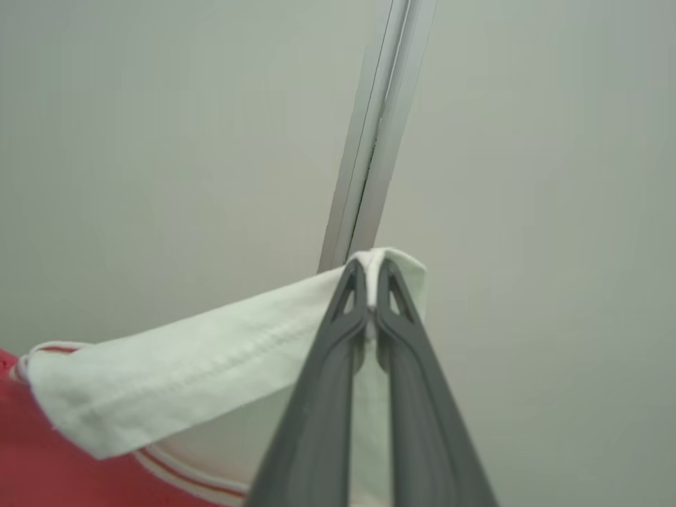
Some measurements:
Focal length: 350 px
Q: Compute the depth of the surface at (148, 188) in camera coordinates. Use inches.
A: 21.4 in
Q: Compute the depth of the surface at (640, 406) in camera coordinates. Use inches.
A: 16.4 in
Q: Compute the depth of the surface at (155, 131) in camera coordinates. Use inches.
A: 20.7 in
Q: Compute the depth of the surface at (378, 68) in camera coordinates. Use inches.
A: 17.4 in
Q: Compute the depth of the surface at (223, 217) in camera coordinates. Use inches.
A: 20.6 in
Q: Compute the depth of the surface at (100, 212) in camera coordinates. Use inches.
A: 22.6 in
